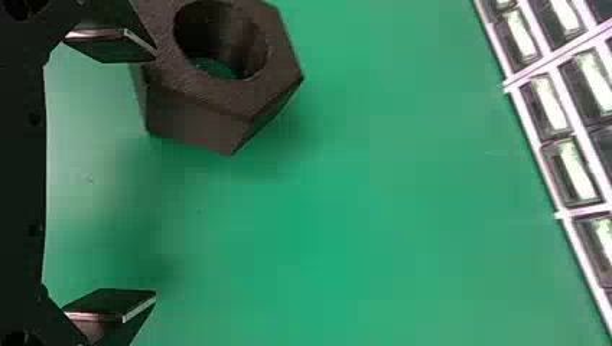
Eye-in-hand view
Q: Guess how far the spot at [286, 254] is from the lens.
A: 20.0 cm
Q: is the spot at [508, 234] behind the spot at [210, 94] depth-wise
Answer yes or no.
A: Yes
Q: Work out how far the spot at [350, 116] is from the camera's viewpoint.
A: 26.2 cm
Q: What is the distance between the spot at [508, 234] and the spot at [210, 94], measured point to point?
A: 30.5 cm
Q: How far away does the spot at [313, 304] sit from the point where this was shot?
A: 19.7 cm
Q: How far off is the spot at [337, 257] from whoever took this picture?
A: 21.5 cm
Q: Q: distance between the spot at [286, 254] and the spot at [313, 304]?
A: 3.6 cm
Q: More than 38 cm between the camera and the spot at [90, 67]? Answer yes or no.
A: No
